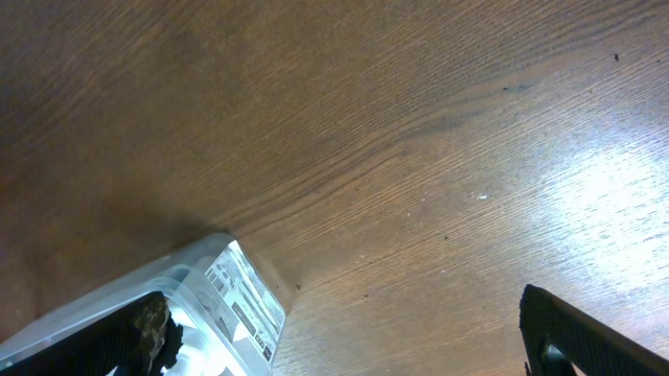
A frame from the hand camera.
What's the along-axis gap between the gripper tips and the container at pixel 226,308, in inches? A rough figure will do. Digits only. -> 5
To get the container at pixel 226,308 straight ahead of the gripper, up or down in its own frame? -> down
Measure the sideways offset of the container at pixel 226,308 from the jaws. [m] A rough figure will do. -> left: 0.08
